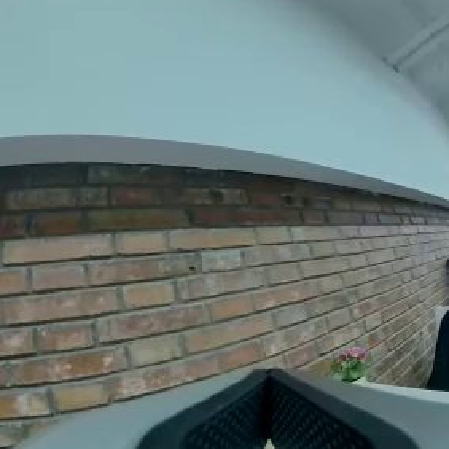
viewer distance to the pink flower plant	58 centimeters
